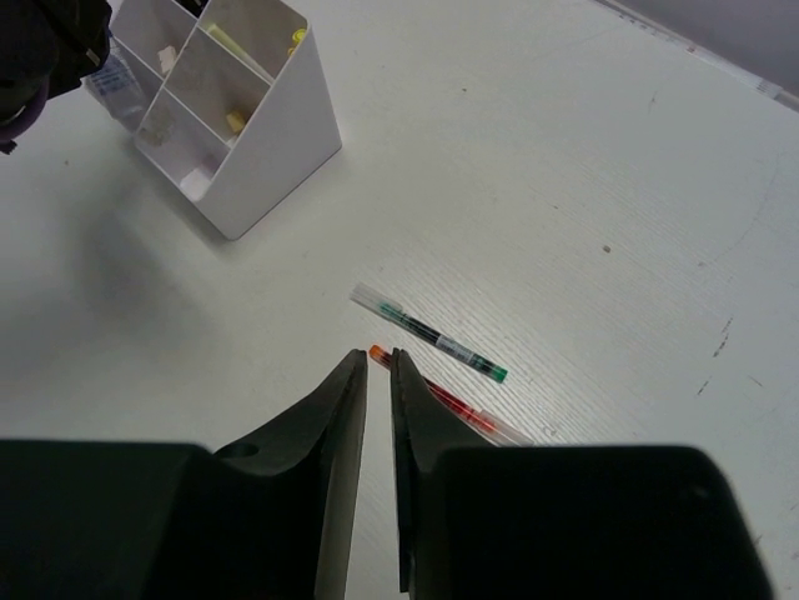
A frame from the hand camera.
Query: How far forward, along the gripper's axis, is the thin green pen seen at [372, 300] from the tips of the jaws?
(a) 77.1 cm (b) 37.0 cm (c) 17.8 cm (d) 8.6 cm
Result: (c) 17.8 cm
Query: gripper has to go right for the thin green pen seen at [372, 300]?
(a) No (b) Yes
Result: (a) No
